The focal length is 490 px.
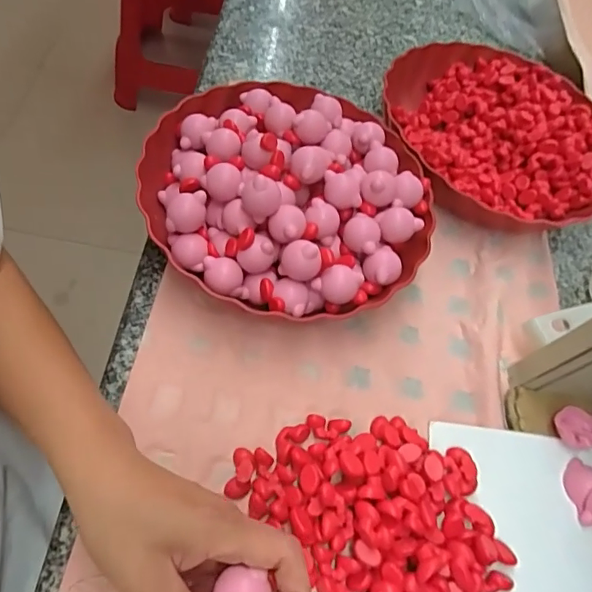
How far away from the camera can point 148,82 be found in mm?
1381

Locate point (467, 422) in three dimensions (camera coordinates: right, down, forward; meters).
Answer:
(0.125, 0.093, 0.380)

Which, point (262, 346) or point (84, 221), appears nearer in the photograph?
point (262, 346)

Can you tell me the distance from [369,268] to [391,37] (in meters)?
0.373

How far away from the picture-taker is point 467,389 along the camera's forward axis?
0.394 meters

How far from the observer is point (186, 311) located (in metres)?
0.378

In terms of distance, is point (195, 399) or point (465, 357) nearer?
point (195, 399)

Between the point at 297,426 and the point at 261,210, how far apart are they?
0.156 metres

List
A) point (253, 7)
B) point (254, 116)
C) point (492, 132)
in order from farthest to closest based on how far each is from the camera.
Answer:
point (253, 7)
point (492, 132)
point (254, 116)

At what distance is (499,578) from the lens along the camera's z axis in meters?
0.324

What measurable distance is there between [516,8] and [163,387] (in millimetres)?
688

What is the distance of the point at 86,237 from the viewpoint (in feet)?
3.817

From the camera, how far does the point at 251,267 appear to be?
364 millimetres

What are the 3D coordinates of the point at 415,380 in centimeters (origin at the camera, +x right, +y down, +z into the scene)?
(9.1, 6.5, 39.2)

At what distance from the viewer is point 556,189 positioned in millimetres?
497

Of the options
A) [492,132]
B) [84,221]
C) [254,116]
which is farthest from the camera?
[84,221]

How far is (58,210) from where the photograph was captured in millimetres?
1138

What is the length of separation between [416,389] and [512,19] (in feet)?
1.798

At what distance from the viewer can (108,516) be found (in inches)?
9.53

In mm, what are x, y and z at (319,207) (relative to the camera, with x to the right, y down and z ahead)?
(18, -70, 383)

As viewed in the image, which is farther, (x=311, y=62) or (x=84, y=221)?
(x=84, y=221)

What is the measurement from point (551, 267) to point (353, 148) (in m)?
0.214

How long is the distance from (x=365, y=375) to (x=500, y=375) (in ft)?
0.356
